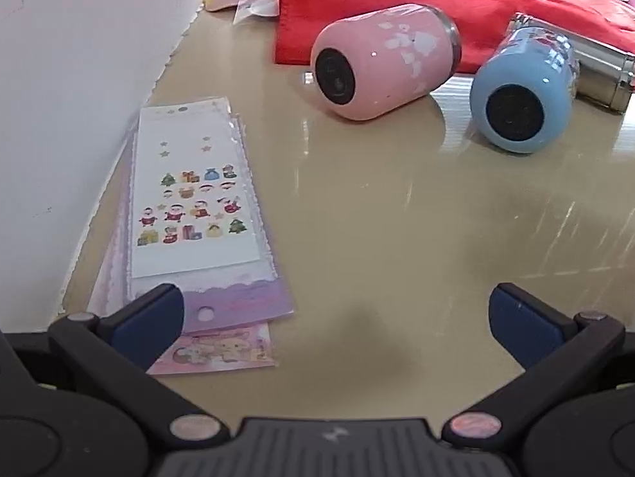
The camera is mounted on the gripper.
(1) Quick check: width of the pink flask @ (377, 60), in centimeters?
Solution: 7.7
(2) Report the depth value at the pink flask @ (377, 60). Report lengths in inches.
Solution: 13.5
